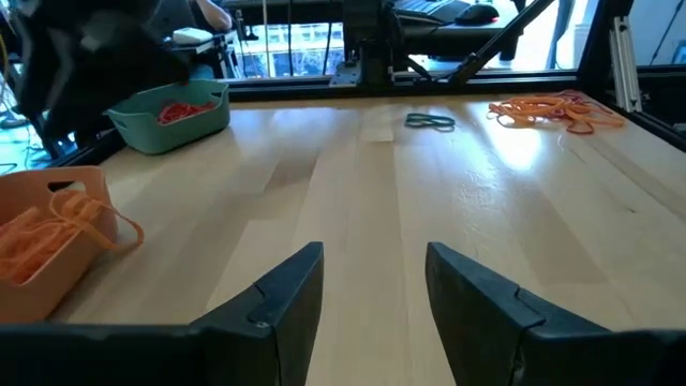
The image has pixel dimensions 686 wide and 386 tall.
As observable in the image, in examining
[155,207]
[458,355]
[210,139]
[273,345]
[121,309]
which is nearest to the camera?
[273,345]

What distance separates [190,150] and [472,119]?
0.39 m

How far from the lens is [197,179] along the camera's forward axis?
389mm

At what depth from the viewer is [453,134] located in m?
0.45

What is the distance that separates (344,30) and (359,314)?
0.50 m

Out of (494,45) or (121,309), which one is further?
(494,45)

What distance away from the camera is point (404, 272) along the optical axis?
253mm

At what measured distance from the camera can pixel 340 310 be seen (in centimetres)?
22.8

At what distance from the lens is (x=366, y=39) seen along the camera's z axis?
575 millimetres

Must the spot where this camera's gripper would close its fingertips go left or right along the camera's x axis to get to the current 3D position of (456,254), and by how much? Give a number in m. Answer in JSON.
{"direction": "right", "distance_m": 0.020}

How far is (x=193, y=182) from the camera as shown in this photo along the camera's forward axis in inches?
15.16

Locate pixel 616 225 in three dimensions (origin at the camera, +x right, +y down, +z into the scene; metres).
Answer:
(0.223, 0.024, 0.283)

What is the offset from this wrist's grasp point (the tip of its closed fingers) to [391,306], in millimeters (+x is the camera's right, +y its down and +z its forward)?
(20, 53, 120)

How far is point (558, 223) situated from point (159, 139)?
452mm

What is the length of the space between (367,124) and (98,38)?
33.5 cm

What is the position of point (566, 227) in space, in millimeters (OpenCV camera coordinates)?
(182, 26, 284)

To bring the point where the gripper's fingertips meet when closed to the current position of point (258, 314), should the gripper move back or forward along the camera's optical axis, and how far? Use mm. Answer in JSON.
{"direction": "back", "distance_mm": 48}

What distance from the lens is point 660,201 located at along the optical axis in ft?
1.01

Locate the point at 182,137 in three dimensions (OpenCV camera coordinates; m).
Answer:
(-0.218, -0.078, 0.461)

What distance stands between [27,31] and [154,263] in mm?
181

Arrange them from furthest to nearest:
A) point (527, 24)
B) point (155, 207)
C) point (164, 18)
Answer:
point (164, 18) > point (527, 24) > point (155, 207)

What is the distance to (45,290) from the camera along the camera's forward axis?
224 mm

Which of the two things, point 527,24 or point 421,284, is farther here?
point 527,24

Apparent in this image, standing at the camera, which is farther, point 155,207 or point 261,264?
point 155,207

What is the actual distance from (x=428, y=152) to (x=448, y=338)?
34.4 centimetres

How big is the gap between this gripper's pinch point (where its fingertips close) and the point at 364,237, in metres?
0.18

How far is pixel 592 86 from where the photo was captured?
55.8 cm
